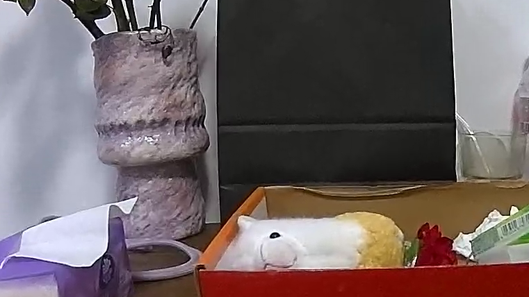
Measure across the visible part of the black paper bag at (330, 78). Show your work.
Actual span ≈ 24.8 cm
Edge pixels: (217, 84), (453, 73)
Apparent span = sqrt((453 - 217)^2 + (84 - 73)^2) = 236 px
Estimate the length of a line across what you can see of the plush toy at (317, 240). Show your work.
Actual span ≈ 11.6 cm
Edge pixels: (231, 243), (403, 238)
Apparent span = sqrt((403 - 231)^2 + (243 - 238)^2) = 172 px
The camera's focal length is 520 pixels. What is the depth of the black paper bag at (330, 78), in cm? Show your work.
Distance from the camera = focal length * actual span / apparent span = 520 * 24.8 / 236 = 54.6 cm
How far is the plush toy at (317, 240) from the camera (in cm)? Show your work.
Distance from the camera = focal length * actual span / apparent span = 520 * 11.6 / 172 = 35.1 cm
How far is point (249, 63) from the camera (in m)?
0.530
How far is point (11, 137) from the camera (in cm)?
65.8
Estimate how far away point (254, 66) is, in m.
0.531
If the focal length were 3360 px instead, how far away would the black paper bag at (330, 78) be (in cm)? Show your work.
Distance from the camera = focal length * actual span / apparent span = 3360 * 24.8 / 236 = 353.1 cm
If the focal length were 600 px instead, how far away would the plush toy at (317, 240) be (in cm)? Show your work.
Distance from the camera = focal length * actual span / apparent span = 600 * 11.6 / 172 = 40.5 cm
